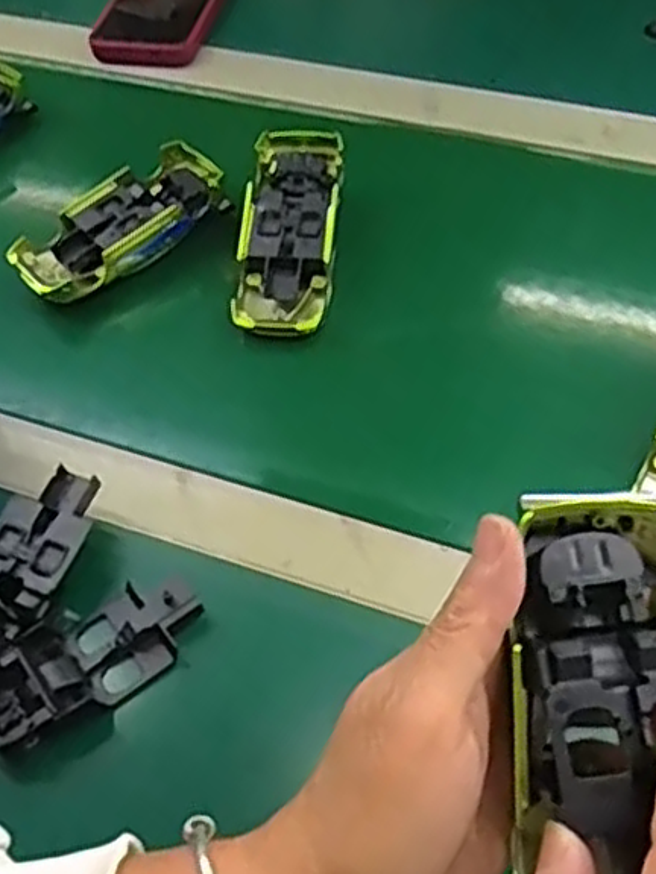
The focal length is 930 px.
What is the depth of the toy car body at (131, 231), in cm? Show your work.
Opposite edges: (28, 289), (216, 164)
Actual size ≈ 13.7 cm
Apparent size = √((216 - 28)² + (289 - 164)²) = 226 px
Depth = focal length × actual size / apparent size = 930 × 13.7 / 226 = 56.4 cm
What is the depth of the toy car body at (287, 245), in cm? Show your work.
Opposite edges: (298, 130), (277, 336)
Actual size ≈ 12.1 cm
Apparent size = √((298 - 277)² + (336 - 130)²) = 207 px
Depth = focal length × actual size / apparent size = 930 × 12.1 / 207 = 54.4 cm
